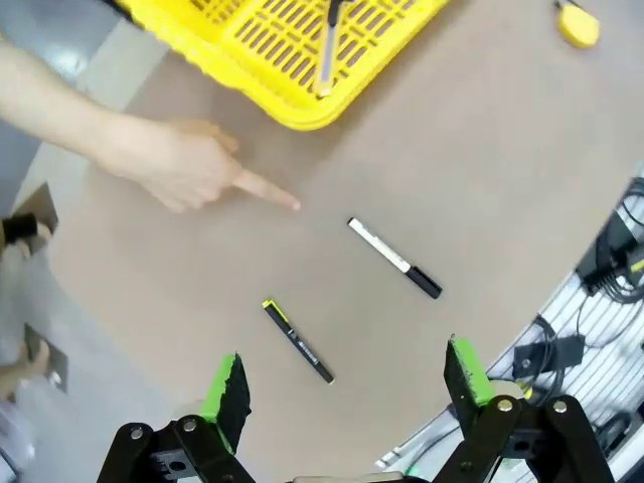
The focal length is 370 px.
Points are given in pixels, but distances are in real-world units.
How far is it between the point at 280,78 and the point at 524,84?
30.3cm

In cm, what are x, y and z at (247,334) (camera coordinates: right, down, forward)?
(-9.4, 11.4, 44.8)

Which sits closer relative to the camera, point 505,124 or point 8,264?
point 505,124

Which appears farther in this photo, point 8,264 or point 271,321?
point 8,264

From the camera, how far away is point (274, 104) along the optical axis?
0.224 meters

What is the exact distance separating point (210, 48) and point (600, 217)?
0.486 m

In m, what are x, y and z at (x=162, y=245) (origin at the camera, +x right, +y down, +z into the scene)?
(-0.207, 0.000, 0.447)

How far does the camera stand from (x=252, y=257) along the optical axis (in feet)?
1.428

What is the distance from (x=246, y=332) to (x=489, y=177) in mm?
355

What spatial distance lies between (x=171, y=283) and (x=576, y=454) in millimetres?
468

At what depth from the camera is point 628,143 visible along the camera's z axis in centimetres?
36.2

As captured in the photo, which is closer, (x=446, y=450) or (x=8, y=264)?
(x=446, y=450)

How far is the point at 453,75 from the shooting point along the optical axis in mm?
384

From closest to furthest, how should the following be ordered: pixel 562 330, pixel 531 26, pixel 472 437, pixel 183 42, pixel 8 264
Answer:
pixel 472 437 → pixel 183 42 → pixel 531 26 → pixel 562 330 → pixel 8 264

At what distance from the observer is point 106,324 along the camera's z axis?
0.476 meters

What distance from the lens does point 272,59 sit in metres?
0.397

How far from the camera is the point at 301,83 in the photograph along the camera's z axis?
402 mm

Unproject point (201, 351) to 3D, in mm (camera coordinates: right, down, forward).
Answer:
(-160, 144, 459)

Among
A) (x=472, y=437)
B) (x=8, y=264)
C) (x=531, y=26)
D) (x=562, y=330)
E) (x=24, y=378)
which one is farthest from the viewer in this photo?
(x=8, y=264)

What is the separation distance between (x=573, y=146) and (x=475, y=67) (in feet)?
0.529

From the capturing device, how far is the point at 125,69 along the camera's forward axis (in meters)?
1.343

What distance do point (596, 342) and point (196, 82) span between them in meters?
0.799

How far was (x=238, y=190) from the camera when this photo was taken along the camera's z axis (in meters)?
0.427
